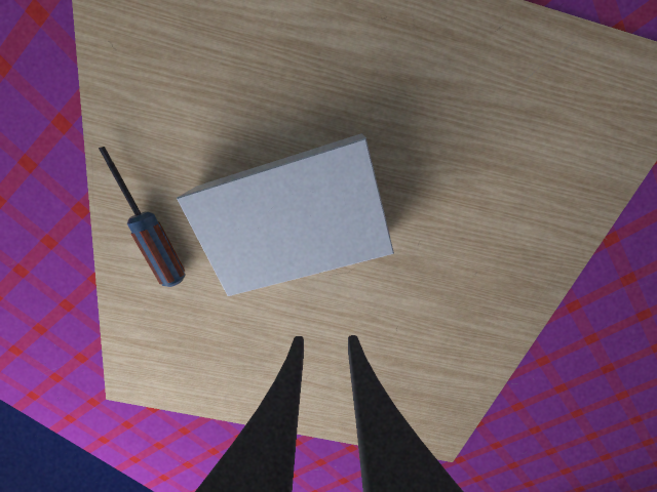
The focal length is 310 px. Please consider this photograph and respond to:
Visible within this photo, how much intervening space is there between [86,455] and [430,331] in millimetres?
2364

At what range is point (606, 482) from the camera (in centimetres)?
35.6

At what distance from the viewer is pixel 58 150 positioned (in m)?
0.214

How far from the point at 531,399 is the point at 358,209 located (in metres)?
0.274

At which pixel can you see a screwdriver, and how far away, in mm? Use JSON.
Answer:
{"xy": [150, 237], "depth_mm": 219}

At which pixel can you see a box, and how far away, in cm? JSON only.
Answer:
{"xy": [291, 216], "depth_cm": 19.5}

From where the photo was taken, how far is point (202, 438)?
340 millimetres

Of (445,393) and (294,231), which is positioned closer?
(294,231)

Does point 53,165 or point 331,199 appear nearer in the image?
point 331,199

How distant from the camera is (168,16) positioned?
180 millimetres

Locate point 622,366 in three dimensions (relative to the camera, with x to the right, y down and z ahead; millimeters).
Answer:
(270, 111, 283)

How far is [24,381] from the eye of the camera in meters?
0.310

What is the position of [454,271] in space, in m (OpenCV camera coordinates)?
(0.100, 0.020, 0.245)

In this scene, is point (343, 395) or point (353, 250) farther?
point (343, 395)

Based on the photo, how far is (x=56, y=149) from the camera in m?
0.214

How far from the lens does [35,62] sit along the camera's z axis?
0.192 metres

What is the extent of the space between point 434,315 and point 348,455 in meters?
0.207

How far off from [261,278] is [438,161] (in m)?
0.146

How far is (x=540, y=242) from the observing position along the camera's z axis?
23.3 centimetres
